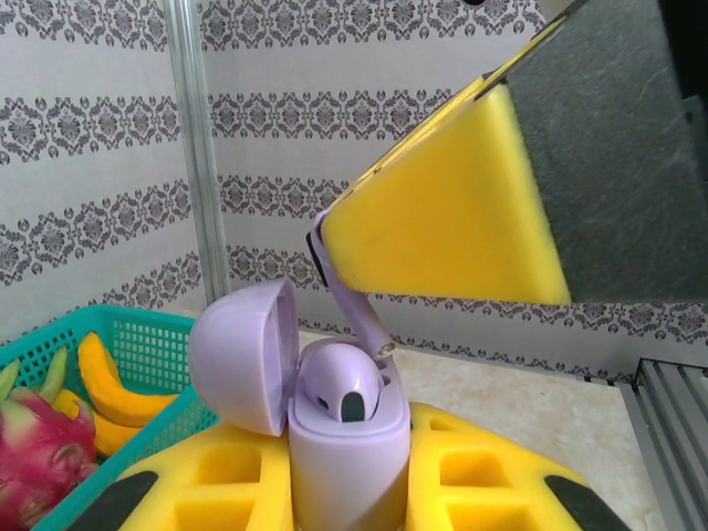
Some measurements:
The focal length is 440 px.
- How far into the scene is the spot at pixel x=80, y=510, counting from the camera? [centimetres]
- Estimated at 30.1 centimetres.
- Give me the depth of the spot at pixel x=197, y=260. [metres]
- Its depth is about 0.818 metres.
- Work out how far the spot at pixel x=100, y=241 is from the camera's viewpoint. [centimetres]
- About 61.5 centimetres from the camera.
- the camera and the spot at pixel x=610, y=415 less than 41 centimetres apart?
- No.
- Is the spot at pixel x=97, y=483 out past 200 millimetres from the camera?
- Yes.
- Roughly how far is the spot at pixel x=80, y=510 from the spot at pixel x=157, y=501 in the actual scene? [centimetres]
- My estimate is 32.5 centimetres.
